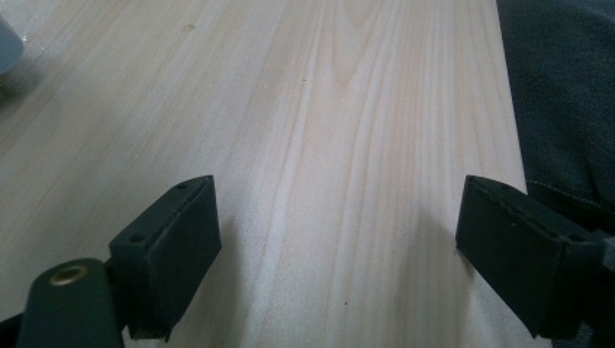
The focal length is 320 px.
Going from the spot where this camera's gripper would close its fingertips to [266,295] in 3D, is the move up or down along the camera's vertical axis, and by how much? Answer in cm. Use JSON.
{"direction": "down", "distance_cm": 3.0}

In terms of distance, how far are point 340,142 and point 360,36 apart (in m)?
0.066

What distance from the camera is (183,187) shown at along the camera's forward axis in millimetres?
80

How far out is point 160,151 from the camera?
0.121m

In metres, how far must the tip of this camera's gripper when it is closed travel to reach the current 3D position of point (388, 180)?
0.021

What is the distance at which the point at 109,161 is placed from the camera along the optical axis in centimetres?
11.8

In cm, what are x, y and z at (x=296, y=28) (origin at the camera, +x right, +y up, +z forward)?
(-0.6, 7.4, 15.9)

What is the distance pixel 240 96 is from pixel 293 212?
59 millimetres

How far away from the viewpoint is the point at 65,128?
0.126 meters

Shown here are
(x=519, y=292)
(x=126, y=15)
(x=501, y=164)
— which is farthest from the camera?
(x=126, y=15)

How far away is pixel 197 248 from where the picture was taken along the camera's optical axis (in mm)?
79

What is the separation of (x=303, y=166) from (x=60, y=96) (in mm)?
110

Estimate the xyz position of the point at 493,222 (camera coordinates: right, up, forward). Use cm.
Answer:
(4.4, -1.1, 7.4)

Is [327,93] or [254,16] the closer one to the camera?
[327,93]

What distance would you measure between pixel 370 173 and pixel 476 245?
4.6 cm

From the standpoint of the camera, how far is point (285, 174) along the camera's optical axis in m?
0.118

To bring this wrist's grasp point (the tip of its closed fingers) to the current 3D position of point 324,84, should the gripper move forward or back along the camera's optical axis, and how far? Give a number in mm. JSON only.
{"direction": "forward", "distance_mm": 27}

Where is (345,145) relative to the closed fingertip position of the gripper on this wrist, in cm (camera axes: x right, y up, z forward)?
(0.6, 1.9, 1.1)

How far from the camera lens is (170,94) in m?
0.135

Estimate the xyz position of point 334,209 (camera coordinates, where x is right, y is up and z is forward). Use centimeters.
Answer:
(0.9, -1.2, 11.1)

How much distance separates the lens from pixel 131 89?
13.6 cm

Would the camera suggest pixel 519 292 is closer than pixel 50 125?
Yes

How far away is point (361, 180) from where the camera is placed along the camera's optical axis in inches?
4.62

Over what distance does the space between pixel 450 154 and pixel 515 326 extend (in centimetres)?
6.2

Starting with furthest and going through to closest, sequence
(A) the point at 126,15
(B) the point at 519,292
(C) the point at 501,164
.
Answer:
(A) the point at 126,15, (C) the point at 501,164, (B) the point at 519,292

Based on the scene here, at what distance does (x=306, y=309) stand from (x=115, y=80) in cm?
12.6

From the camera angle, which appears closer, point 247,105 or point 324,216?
point 324,216
